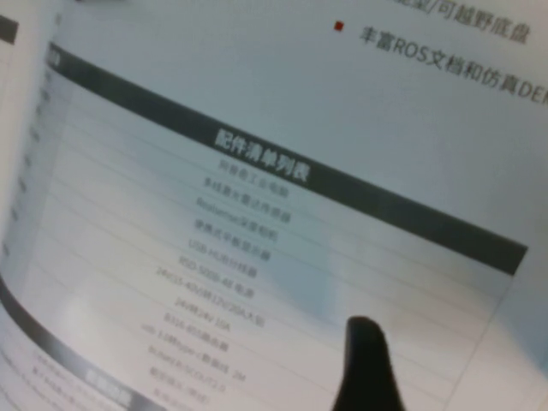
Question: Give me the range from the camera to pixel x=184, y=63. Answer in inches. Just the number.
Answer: 5.6

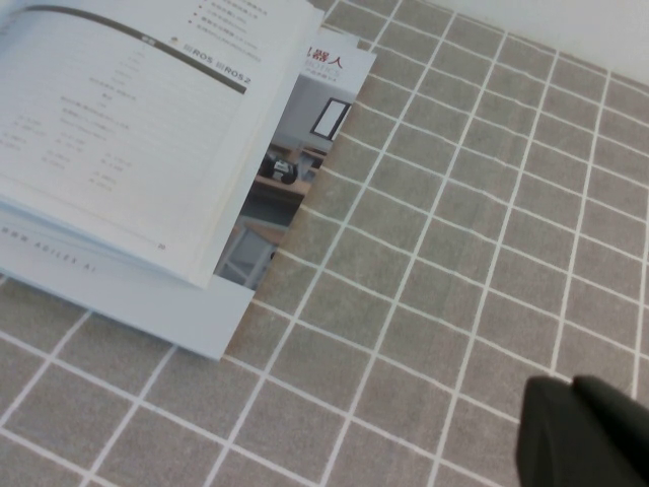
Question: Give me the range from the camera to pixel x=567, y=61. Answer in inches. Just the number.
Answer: 21.5

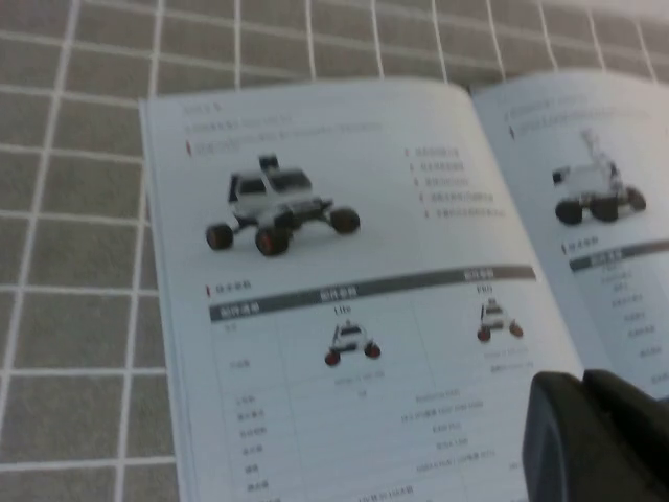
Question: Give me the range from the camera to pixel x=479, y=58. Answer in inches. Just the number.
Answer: 19.0

